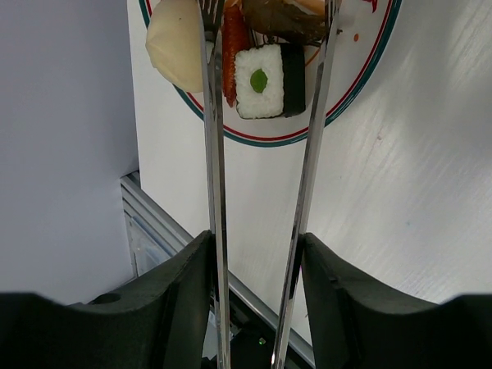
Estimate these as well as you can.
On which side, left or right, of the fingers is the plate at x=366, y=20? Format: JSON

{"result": "right"}

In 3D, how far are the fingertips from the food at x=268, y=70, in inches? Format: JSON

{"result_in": 3.9}

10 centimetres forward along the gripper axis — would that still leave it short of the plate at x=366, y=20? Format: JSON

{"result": false}

